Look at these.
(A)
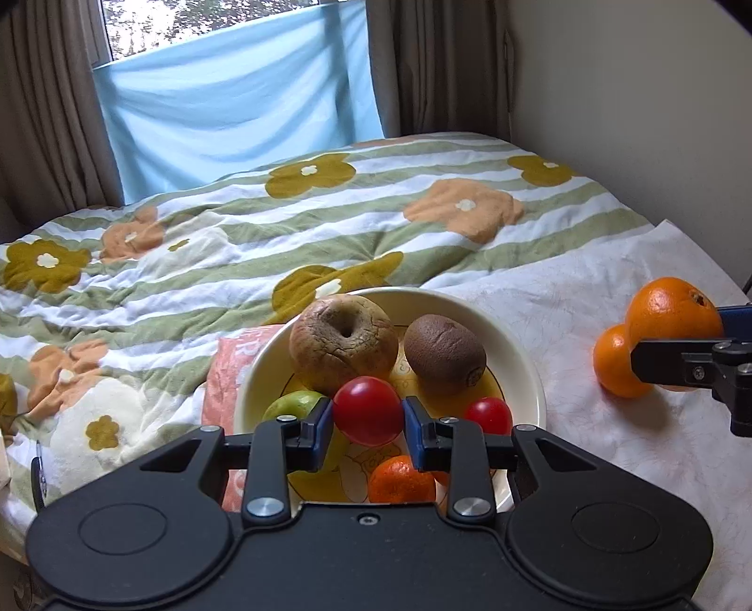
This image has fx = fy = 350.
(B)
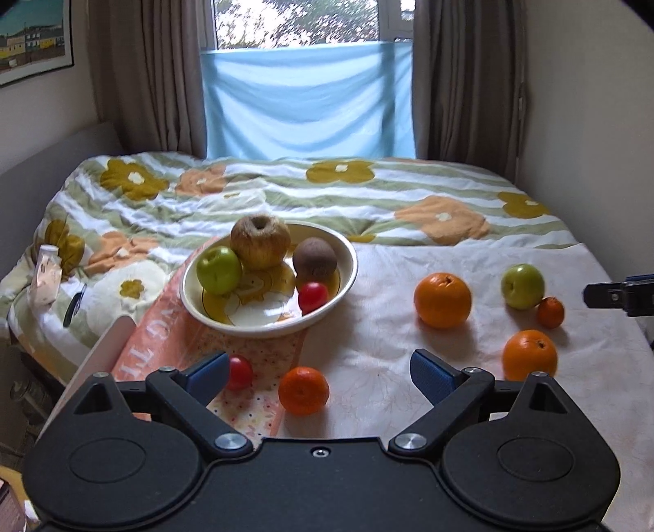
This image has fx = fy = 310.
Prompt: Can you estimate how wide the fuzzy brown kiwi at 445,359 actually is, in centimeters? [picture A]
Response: Somewhere near 5.0 centimeters.

